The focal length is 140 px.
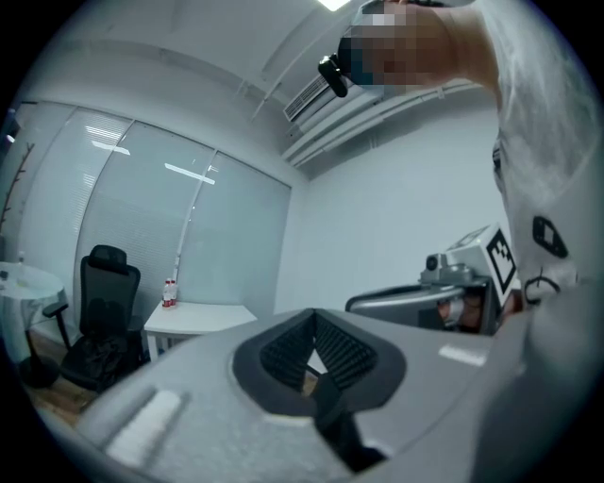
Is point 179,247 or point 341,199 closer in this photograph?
point 179,247

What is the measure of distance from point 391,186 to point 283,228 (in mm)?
1279

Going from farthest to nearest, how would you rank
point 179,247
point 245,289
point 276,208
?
1. point 276,208
2. point 245,289
3. point 179,247

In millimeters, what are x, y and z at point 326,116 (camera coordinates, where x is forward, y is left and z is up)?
(1219, -218, 1314)

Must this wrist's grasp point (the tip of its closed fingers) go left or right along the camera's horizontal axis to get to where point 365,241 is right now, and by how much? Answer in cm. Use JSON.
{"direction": "right", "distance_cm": 53.4}

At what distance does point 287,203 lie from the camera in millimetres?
1832

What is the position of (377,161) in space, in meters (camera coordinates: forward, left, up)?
(1.295, -0.752, 0.828)

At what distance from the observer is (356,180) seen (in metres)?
1.451

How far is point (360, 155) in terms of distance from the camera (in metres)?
1.471

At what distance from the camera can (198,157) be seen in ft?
3.736

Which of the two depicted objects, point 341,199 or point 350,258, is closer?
point 350,258

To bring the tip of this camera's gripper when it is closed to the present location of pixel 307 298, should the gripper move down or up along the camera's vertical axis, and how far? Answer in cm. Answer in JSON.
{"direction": "down", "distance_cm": 61.0}

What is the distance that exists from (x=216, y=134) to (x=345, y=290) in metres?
2.141

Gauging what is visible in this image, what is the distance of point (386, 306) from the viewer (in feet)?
0.333

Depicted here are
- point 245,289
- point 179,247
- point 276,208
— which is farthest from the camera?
point 276,208

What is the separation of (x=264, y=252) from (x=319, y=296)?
0.780 metres

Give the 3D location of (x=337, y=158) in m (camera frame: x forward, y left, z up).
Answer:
(1.762, -0.436, 1.127)

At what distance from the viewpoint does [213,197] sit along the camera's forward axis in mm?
1254

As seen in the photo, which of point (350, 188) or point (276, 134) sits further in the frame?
point (276, 134)

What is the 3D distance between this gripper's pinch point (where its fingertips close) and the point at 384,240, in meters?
1.191

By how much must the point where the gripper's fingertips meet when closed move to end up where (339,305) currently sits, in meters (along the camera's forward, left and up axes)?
(1.144, -0.311, -0.557)

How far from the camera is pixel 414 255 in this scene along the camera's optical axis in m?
0.902

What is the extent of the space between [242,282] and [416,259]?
158.7 cm

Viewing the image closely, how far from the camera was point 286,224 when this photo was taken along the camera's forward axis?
180.2 centimetres

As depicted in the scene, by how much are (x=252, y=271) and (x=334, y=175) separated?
1.522m

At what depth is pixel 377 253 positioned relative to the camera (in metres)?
1.121

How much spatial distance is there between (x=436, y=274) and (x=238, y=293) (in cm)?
157.6
